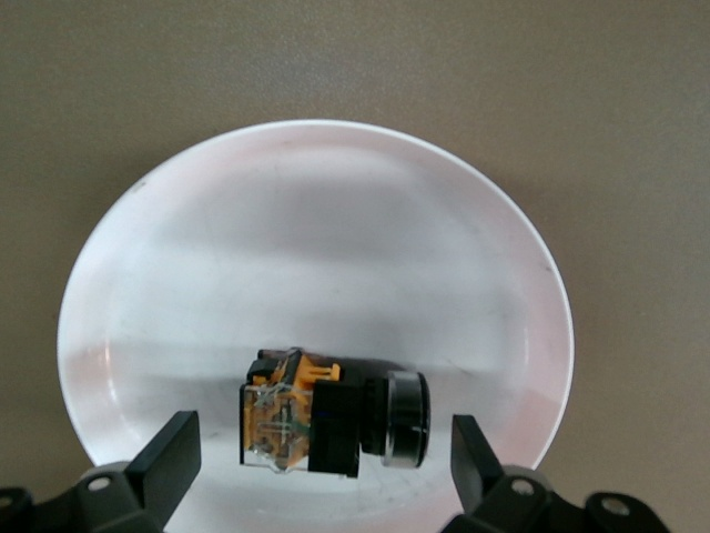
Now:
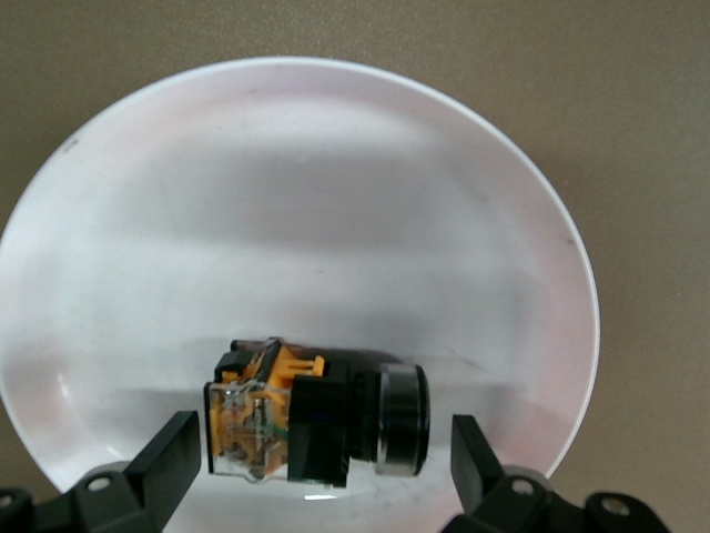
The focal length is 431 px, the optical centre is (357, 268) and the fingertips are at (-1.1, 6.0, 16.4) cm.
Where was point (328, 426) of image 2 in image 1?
[344, 424]
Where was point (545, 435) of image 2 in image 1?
[530, 433]
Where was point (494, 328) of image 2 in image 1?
[484, 341]
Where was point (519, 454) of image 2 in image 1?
[509, 450]
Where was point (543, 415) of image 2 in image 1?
[528, 415]
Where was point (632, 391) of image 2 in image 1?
[606, 396]
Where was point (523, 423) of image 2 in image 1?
[511, 422]
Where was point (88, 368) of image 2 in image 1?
[132, 370]
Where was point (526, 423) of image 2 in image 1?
[514, 422]
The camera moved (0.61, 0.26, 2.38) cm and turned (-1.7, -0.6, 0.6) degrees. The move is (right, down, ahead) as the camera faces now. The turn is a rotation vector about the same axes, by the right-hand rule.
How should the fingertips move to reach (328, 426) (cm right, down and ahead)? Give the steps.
Match in image 1: (344, 424)
Lens distortion: small
With the camera's turn undone = (344, 424) rotated by (1.7, 0.6, -0.6) degrees = (350, 410)
Shift in x = 350 - 328 = 22 px
Pixels from centre = 350 - 357 = -7 px
Depth = (focal length · move right - pixels from centre · move ahead) / shift = (431 · 0.61 - (-7) · 2.38) / 22 = (262.91 - (-16.66)) / 22 = 279.57 / 22 = 12.7 cm
Right of the camera = (x - centre x) · depth / focal length = (328 - 357) · 12.7 / 431 = -0.9 cm
Down from the camera = (y - centre y) · depth / focal length = (426 - 268) · 12.7 / 431 = 4.7 cm
Offset = (right, down, depth) - fingertips = (-0.9, 4.7, 12.7) - (-1.1, 6.0, 16.4) = (0.2, -1.3, -3.7) cm
Would closing now pinch that exact spot? maybe
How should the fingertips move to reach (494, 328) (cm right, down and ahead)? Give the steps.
Match in image 1: (484, 341)
Lens distortion: small
With the camera's turn undone = (484, 341) rotated by (1.7, 0.6, -0.6) degrees = (489, 327)
Shift in x = 489 - 494 = -5 px, too small to triangulate
Depth ≈ 14.7 cm
Right of the camera = (x - centre x) · depth / focal length = (494 - 357) · 14.7 / 431 = 4.7 cm
Down from the camera = (y - centre y) · depth / focal length = (328 - 268) · 14.7 / 431 = 2.0 cm
Offset = (right, down, depth) - fingertips = (4.7, 2.0, 14.7) - (-1.1, 6.0, 16.4) = (5.8, -4.0, -1.7) cm
Would closing now pinch that exact spot? no
